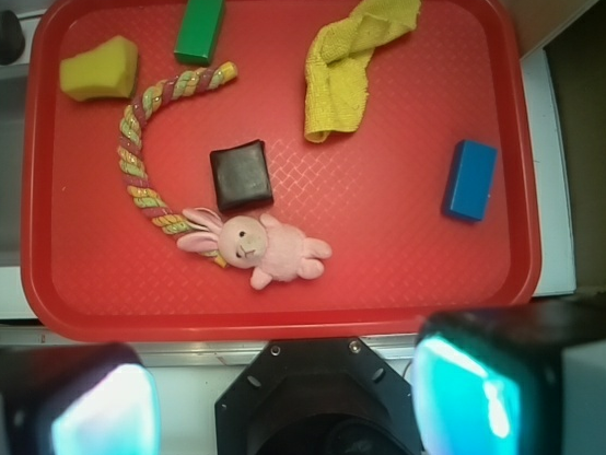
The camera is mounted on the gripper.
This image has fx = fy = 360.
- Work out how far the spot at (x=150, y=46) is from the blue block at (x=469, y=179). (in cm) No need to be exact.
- 29 cm
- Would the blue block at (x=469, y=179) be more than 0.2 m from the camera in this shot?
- Yes
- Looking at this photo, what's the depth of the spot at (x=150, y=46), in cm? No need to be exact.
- 30 cm
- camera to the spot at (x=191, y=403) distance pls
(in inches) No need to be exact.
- 11 in
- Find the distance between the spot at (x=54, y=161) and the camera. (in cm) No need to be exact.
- 29 cm
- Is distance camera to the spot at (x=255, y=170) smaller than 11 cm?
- No
